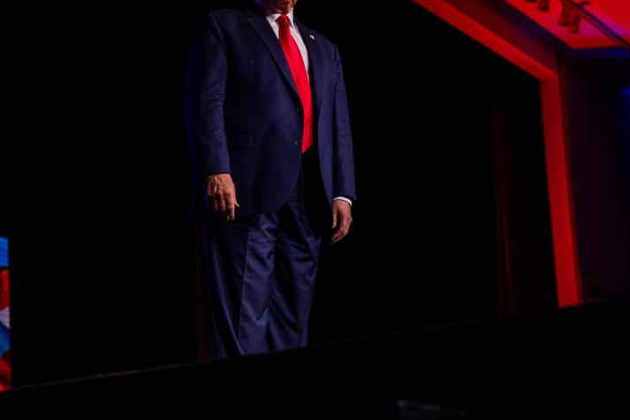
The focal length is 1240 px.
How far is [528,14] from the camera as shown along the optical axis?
733 centimetres

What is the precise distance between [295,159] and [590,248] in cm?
484

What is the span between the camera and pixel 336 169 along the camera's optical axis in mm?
3401

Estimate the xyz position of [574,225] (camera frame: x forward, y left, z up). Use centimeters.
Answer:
(762, -161, -10)

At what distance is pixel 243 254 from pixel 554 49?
523cm

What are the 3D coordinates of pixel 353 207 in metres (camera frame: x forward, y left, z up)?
(7.32, -0.23, 0.02)

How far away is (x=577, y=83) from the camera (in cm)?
802

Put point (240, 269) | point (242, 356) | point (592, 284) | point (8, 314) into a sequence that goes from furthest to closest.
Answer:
point (592, 284) > point (8, 314) > point (240, 269) > point (242, 356)

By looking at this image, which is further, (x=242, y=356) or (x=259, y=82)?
(x=259, y=82)

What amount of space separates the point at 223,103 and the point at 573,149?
483 cm

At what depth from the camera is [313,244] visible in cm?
326

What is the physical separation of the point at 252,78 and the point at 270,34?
0.48ft

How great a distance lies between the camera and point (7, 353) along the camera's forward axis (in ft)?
19.8

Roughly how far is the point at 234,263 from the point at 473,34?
14.3 feet

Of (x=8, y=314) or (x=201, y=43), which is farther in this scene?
(x=8, y=314)

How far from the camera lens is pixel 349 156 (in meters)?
3.42

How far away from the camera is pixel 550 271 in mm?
7600

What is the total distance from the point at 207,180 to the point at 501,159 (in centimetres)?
457

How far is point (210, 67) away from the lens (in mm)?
3257

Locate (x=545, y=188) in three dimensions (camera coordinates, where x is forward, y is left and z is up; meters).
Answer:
(7.74, -1.45, 0.14)

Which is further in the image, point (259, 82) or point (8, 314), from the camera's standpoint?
point (8, 314)

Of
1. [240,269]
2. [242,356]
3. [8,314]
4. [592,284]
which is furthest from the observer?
[592,284]

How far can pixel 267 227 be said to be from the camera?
318 cm
